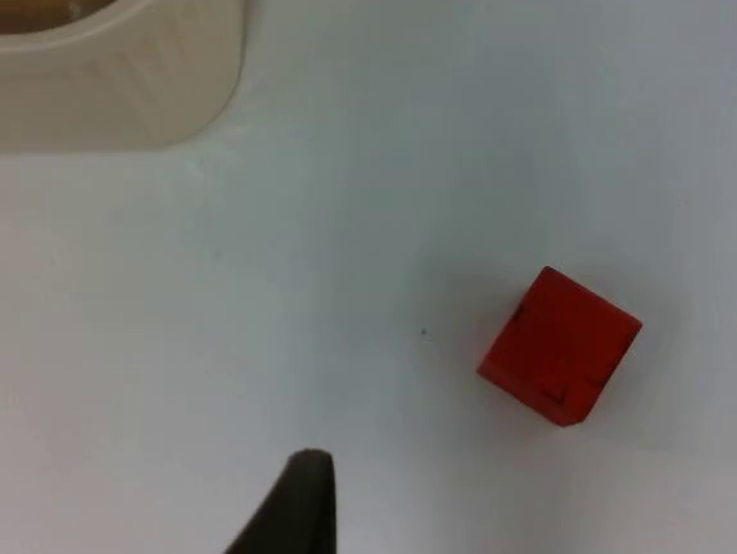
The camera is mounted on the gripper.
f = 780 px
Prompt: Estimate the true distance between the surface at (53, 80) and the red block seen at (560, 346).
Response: approximately 24.3 cm

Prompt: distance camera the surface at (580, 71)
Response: approximately 42.7 cm

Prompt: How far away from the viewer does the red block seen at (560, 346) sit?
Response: approximately 33.6 cm

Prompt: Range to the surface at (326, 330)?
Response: approximately 39.9 cm

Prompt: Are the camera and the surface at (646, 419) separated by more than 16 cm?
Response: yes

